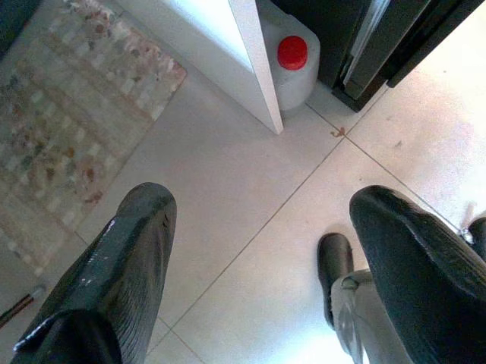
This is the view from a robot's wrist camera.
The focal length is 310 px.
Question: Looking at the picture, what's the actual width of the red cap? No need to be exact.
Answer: About 0.04m

